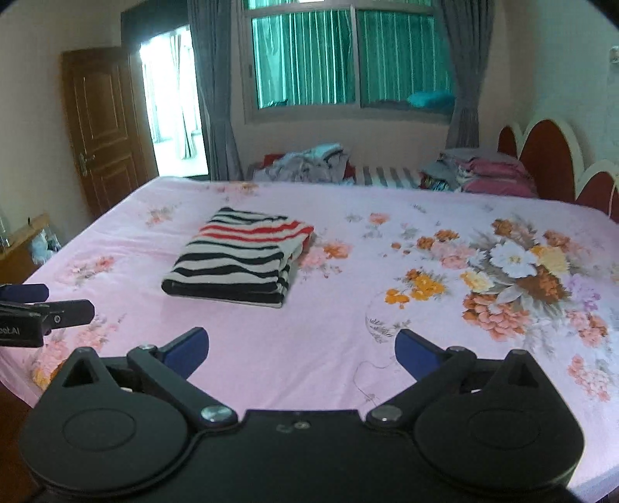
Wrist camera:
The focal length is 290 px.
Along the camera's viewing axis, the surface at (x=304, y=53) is 261 cm out.
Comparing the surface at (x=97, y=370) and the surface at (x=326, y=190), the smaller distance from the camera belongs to the surface at (x=97, y=370).
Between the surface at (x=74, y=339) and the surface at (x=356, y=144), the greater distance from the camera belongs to the surface at (x=356, y=144).
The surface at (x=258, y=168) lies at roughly 209 cm from the camera.
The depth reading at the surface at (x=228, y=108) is 197 cm.
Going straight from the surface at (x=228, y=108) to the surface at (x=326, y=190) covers 164 cm.
